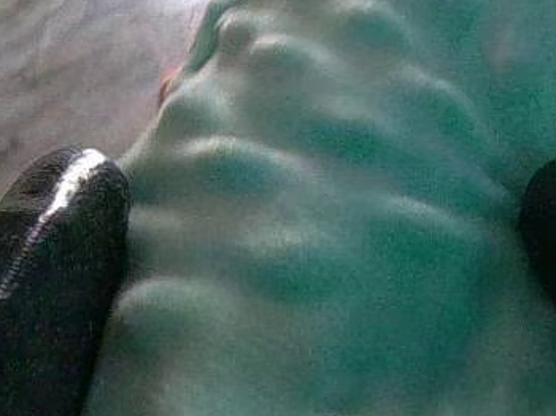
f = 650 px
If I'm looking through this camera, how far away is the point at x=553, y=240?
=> 92 millimeters.
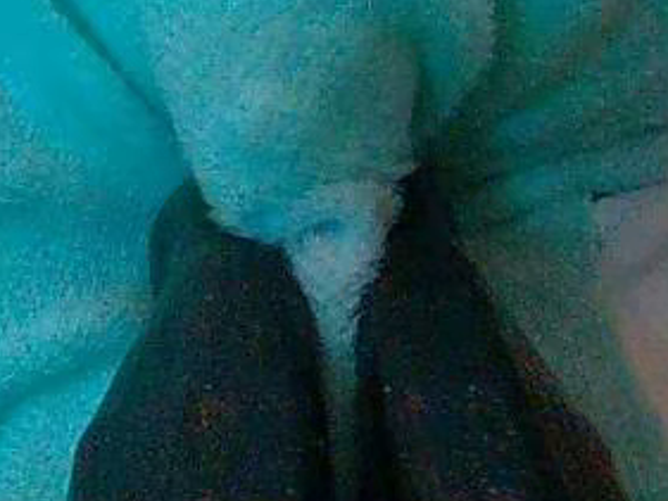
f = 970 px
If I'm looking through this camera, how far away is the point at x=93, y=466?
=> 66 millimeters.
